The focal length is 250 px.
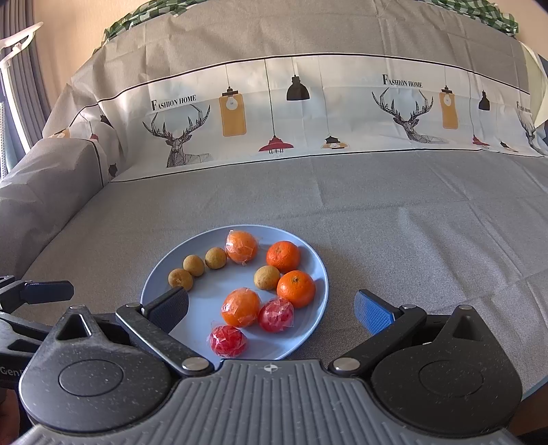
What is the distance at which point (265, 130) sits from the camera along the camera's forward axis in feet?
1.974

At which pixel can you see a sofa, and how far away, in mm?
(376, 205), 372 mm

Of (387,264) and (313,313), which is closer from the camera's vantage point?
(313,313)

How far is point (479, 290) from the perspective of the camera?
0.722 feet

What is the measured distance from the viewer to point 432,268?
0.859ft

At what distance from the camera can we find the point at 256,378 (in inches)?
2.08

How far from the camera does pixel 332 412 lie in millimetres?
41

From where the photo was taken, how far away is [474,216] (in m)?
0.320

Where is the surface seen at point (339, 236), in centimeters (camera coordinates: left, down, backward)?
(-9.1, 0.9, -33.0)

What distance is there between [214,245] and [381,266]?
0.206 m

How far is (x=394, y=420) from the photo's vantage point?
3.7 cm

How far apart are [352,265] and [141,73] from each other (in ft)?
2.228

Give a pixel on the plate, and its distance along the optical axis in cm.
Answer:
(318, 274), 25.8 cm

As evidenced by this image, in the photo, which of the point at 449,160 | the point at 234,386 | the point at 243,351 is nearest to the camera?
the point at 234,386

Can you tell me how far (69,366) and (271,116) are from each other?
2.071 feet

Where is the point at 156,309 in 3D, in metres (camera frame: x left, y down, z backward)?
(0.047, 0.033, -0.095)

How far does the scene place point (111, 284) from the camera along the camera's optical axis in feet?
0.984

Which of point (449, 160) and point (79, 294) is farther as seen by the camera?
point (449, 160)

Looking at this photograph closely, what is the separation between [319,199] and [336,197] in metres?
0.027
